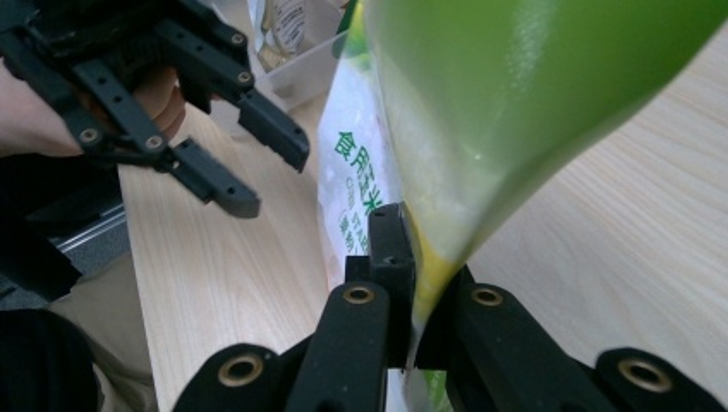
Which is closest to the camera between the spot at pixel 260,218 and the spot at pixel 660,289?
the spot at pixel 660,289
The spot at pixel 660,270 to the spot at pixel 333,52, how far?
0.276 m
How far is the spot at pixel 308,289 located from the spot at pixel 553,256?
0.153 m
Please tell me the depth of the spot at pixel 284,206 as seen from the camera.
0.287 m
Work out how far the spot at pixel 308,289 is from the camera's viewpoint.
0.245 m
